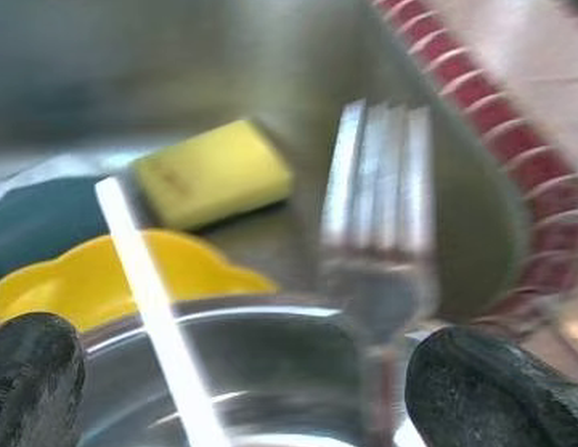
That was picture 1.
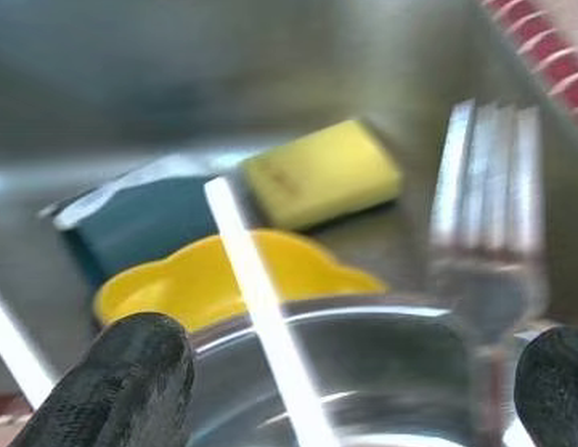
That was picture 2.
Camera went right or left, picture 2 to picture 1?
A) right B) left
A

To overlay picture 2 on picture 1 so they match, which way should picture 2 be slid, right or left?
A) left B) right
A

